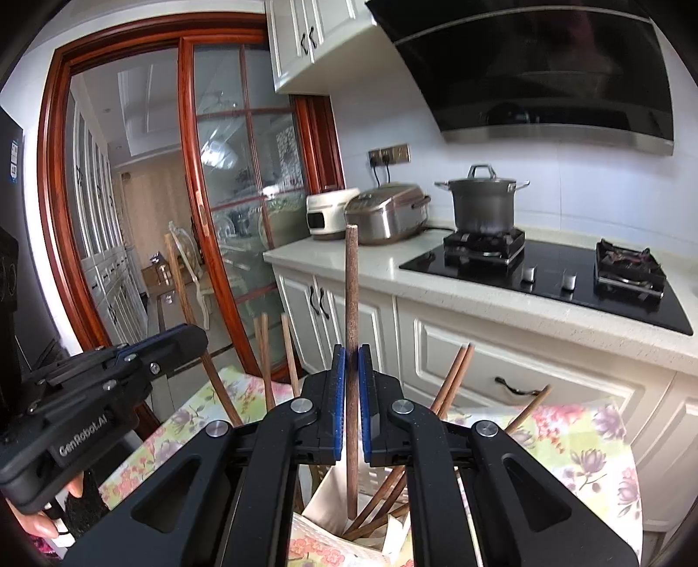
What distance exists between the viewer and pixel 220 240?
1.243 metres

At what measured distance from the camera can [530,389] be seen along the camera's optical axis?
1.575 feet

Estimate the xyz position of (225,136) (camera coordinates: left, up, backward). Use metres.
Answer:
(0.646, 0.783, -1.122)

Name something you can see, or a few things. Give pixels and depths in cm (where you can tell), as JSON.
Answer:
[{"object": "floral tablecloth", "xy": [567, 436]}, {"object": "holder", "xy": [331, 489], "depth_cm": 18.0}]

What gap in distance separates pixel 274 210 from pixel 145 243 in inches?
174.18

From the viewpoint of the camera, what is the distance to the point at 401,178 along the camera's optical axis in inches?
47.75

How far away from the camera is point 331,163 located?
1.462 metres

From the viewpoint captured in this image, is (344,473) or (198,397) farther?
(198,397)

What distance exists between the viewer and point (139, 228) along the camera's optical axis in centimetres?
388.7

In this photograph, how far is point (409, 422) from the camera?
0.232 ft

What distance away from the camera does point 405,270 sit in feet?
2.348

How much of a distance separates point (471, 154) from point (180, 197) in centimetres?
539.8

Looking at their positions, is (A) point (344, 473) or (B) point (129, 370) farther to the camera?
(A) point (344, 473)

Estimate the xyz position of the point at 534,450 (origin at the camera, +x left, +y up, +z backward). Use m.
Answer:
(-0.255, -0.226, -0.257)

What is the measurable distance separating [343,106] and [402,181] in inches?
23.28

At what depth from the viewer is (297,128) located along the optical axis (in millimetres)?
1371

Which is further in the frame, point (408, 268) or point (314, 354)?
point (314, 354)

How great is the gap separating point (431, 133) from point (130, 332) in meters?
2.520
